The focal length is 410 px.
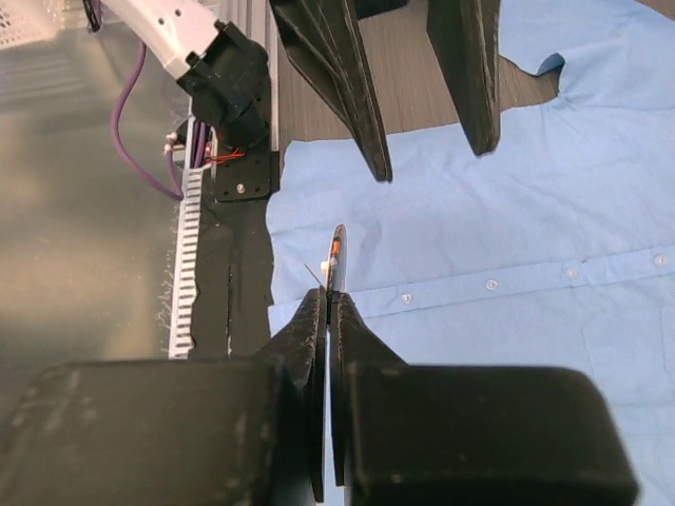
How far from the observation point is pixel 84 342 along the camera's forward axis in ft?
1.54

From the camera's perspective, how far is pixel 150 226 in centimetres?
51.6

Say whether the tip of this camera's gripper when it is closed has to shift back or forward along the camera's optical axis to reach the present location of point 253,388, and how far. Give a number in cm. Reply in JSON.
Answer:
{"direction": "back", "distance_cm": 11.3}

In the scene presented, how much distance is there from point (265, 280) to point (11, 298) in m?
0.32

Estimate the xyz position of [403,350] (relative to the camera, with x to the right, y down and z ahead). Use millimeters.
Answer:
(66, 101, 427)

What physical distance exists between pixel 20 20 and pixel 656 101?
891 millimetres

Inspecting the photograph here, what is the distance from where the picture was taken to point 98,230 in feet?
1.72

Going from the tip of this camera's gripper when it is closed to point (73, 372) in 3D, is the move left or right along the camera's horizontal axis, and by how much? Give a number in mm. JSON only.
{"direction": "left", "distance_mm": 20}

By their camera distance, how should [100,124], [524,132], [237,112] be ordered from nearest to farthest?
1. [237,112]
2. [524,132]
3. [100,124]

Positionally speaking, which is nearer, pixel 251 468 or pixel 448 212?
pixel 251 468

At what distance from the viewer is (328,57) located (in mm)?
150

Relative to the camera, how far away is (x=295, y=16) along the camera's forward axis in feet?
0.53

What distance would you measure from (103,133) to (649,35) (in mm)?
736

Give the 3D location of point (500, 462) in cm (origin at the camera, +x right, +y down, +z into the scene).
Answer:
(1.2, 1.6, 3.0)

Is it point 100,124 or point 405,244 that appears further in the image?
point 100,124

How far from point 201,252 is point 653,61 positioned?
60.1 centimetres

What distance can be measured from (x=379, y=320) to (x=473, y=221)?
0.16 meters

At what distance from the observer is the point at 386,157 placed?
6.12 inches

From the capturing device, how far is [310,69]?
17.4cm

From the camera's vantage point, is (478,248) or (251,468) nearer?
(251,468)

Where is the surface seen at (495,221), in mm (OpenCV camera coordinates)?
(176, -35, 465)

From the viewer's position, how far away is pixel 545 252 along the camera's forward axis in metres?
0.45

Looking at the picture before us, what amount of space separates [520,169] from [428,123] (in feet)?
0.41

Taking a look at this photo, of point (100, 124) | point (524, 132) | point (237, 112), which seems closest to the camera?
point (237, 112)

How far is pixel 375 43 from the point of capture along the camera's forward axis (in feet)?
1.91

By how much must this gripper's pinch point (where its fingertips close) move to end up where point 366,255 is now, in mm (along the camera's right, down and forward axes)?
(34, -15, 316)

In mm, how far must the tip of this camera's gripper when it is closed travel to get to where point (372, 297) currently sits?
300
